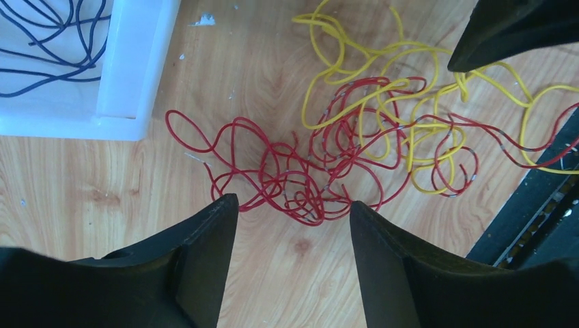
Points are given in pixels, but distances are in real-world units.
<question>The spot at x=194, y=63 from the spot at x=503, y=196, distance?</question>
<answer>About 22.4 centimetres, straight-line.</answer>
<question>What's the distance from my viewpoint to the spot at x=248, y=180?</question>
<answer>I'd estimate 21.7 centimetres.</answer>
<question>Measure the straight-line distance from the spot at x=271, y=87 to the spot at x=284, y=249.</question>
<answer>Estimated: 12.7 centimetres.</answer>
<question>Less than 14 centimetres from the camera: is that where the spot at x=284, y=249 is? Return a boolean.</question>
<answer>False</answer>
